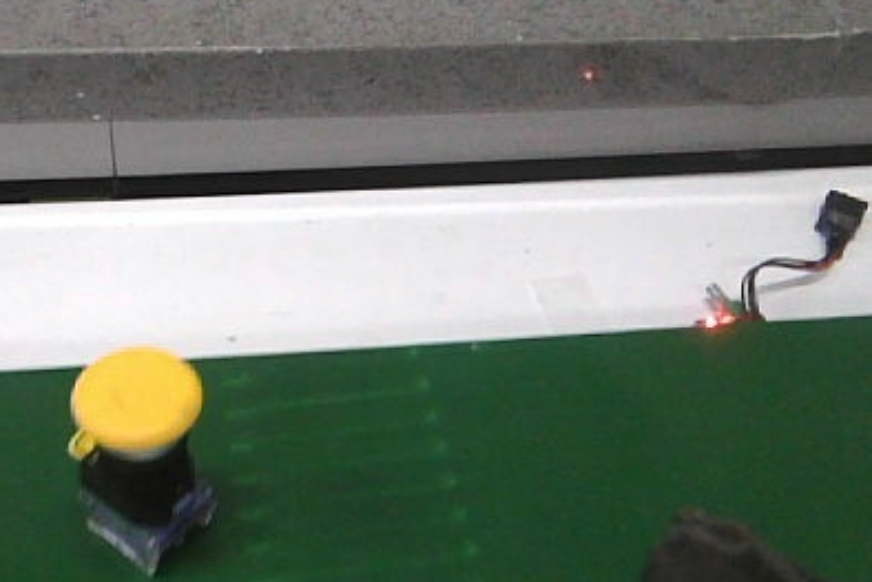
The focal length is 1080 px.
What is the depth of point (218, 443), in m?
0.394
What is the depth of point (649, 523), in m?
0.380
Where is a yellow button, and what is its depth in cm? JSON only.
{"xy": [138, 397], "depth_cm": 31.9}
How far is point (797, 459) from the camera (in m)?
0.400
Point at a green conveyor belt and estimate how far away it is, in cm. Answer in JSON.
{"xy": [439, 523], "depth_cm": 37.7}
